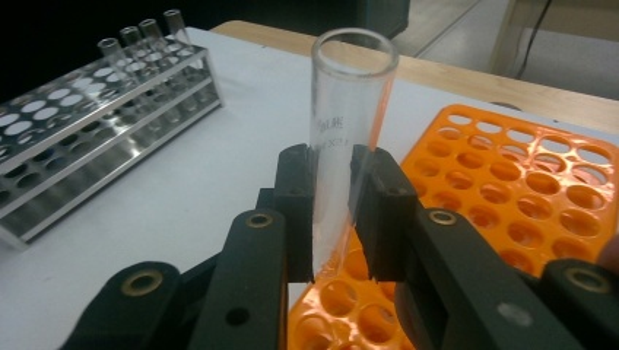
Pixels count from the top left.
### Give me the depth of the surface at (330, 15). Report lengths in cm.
134.6 cm

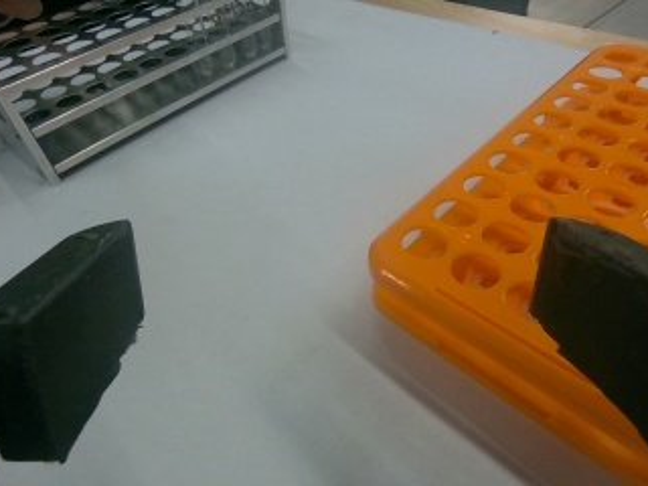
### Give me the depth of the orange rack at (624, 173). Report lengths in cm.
20.1 cm

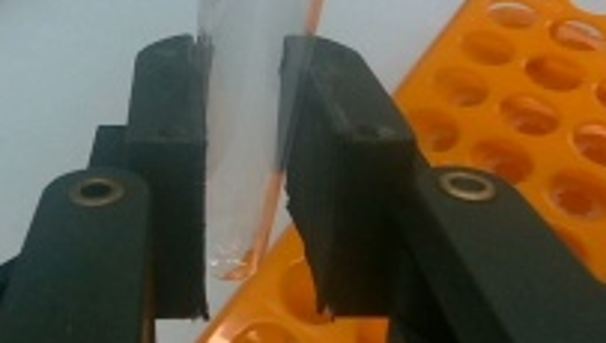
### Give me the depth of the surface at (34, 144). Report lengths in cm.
26.9 cm

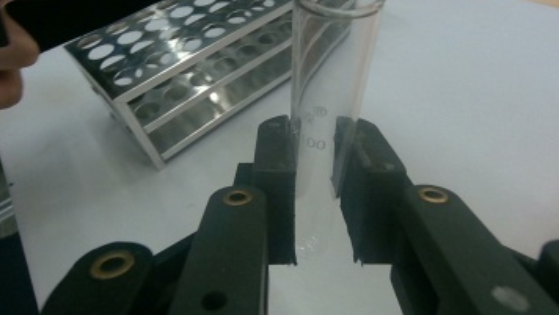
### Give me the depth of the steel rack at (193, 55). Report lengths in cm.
23.3 cm

